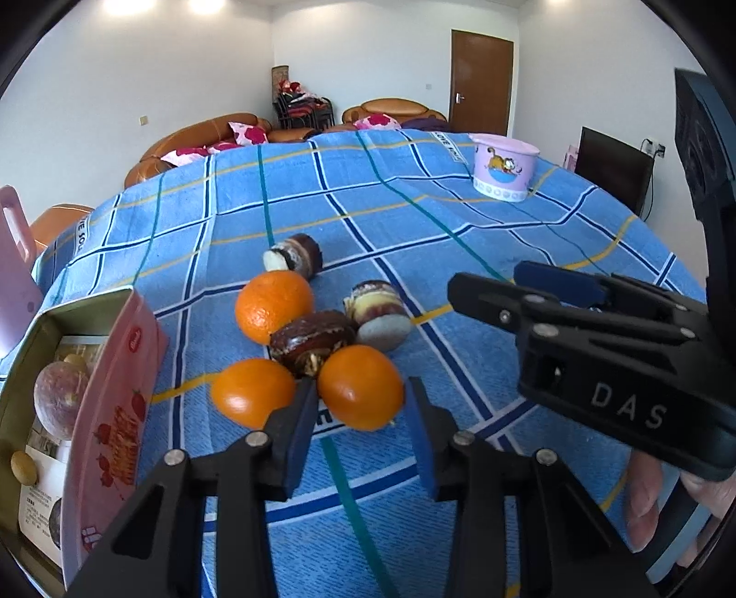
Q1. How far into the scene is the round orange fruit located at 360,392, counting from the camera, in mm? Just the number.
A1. 109

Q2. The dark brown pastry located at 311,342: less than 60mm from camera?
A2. no

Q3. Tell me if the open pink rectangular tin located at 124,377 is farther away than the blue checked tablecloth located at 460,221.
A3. no

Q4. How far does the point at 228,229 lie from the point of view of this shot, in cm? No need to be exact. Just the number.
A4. 27

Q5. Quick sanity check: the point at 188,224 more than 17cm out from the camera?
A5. yes

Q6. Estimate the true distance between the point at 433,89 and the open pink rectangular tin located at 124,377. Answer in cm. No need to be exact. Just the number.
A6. 434

